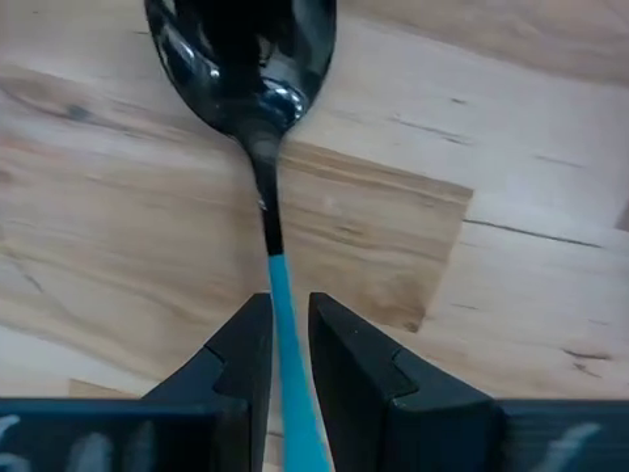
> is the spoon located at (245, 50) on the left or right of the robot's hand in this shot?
Left.
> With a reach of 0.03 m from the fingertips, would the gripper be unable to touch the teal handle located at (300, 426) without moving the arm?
Yep.
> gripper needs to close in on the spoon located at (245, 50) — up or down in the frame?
Up.
